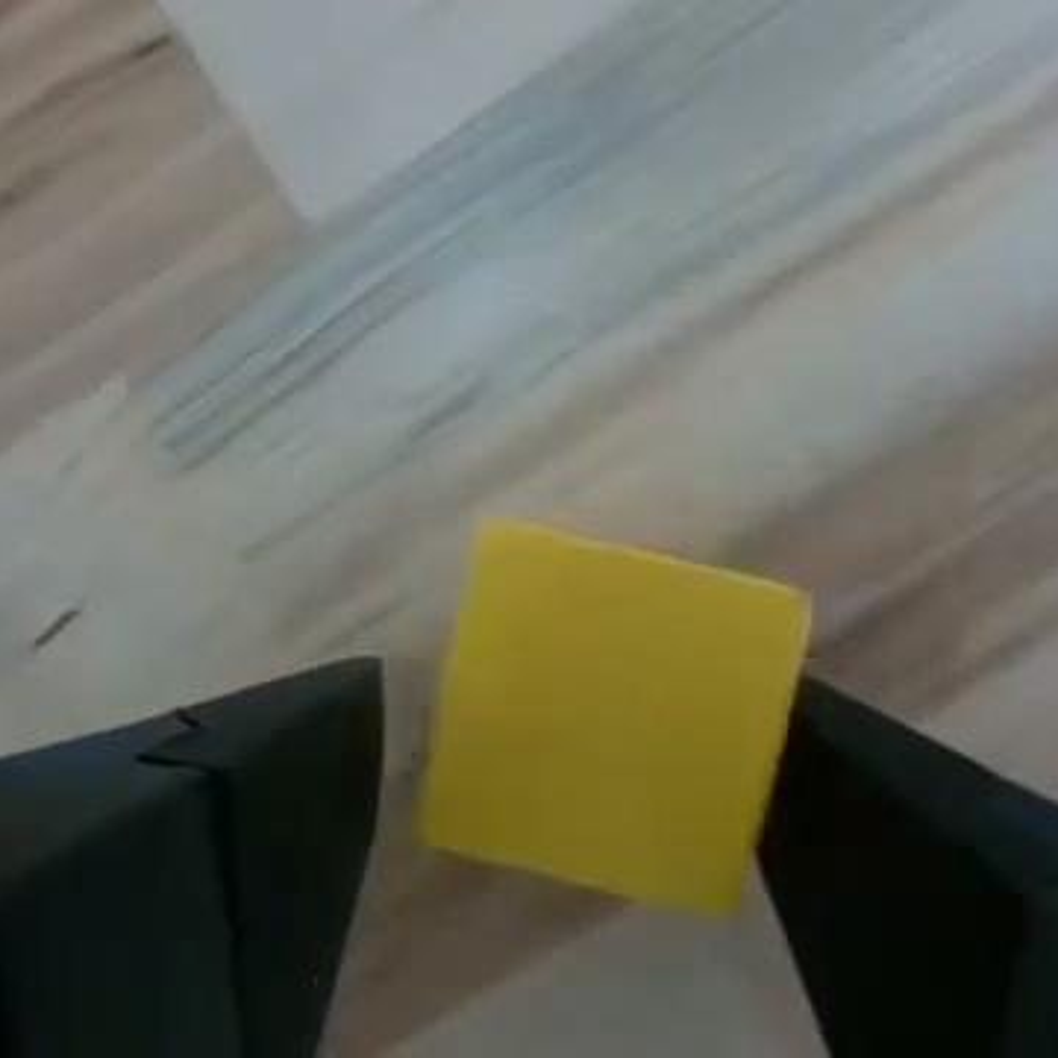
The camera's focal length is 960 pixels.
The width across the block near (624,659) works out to 3 centimeters.
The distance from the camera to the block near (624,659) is 9 centimeters.
